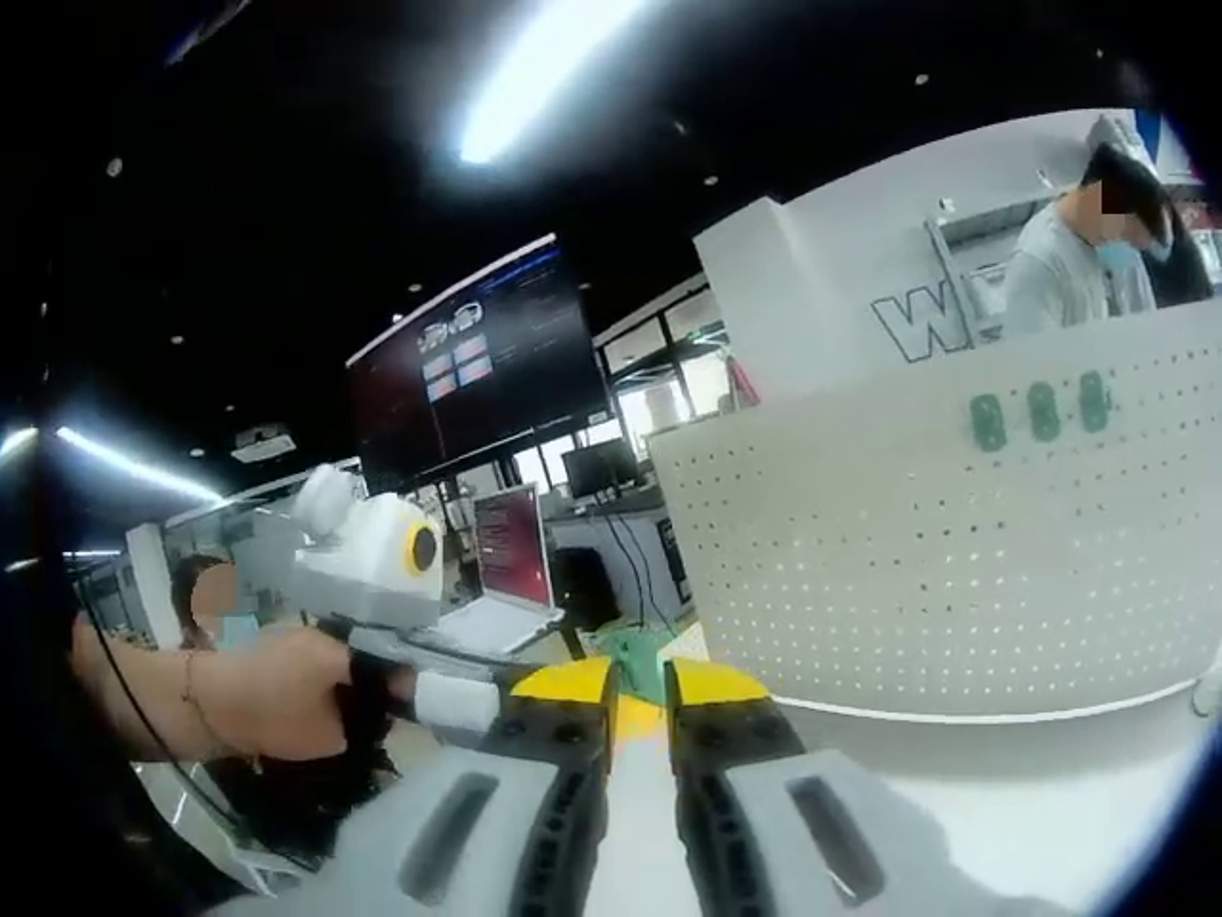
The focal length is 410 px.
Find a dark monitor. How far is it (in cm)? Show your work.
Position in the image: (604, 467)
Edge pixels: (568, 475), (637, 458)
Apparent span = sqrt((637 - 568)^2 + (475 - 458)^2) = 71 px
Physical span: about 56.3 cm
Distance = focal length * physical span / apparent span = 410 * 56.3 / 71 = 325.1 cm
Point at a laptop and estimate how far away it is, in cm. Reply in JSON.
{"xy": [516, 612], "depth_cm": 75.7}
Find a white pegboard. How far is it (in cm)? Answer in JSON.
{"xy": [884, 568], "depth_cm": 31.1}
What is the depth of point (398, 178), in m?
1.421
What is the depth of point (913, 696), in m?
0.300
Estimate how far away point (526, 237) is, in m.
2.447
